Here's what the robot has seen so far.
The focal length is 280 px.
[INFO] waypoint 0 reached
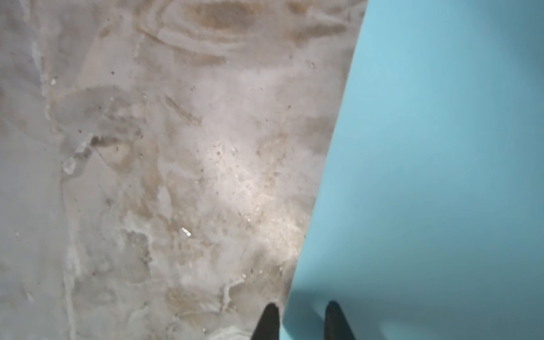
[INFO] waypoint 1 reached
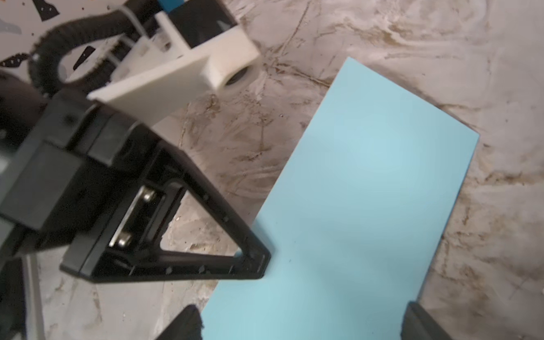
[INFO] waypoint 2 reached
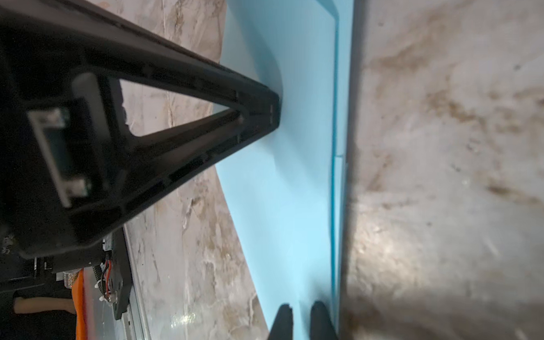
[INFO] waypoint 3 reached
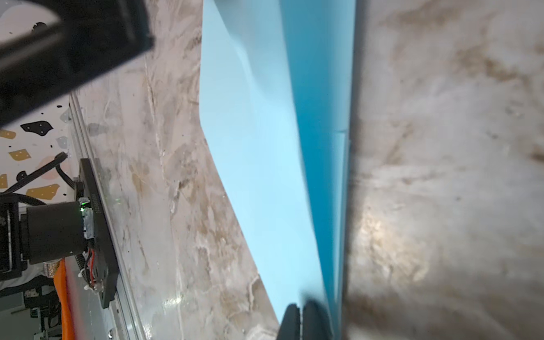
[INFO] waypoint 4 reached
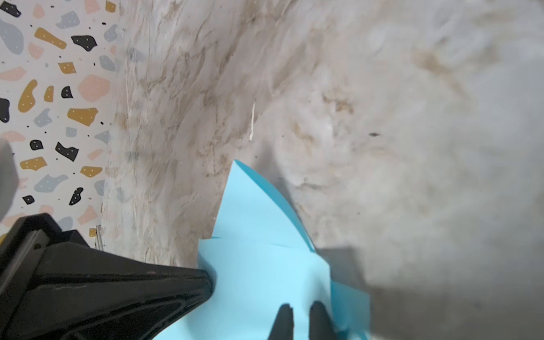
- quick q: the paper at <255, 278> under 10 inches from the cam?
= yep
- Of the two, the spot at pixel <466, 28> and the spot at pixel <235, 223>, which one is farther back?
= spot at pixel <235, 223>
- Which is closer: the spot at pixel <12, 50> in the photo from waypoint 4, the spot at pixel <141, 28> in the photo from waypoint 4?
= spot at pixel <141, 28> in the photo from waypoint 4
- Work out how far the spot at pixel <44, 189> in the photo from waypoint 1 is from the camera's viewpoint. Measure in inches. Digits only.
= 4.2
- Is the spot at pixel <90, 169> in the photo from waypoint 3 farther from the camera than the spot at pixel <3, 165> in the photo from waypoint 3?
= nope
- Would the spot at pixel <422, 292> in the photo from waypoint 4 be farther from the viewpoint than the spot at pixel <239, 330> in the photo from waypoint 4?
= nope
